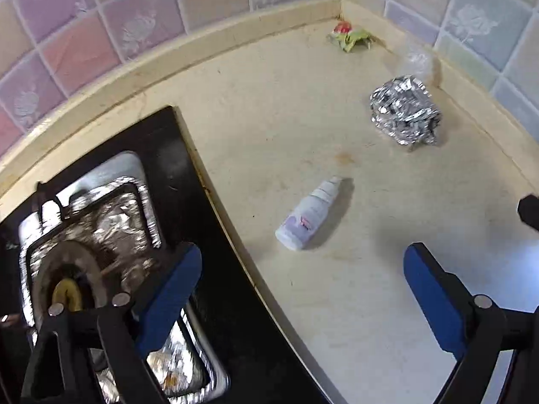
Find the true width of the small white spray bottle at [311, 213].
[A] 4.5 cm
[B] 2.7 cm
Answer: [B]
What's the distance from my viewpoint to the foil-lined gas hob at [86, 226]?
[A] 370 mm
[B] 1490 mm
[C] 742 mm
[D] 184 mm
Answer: [D]
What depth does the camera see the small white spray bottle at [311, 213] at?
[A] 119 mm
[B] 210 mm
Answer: [B]
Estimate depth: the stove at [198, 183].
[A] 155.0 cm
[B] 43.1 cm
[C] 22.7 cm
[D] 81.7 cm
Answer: [C]
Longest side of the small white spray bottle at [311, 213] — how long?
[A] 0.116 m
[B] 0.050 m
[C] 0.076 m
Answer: [C]
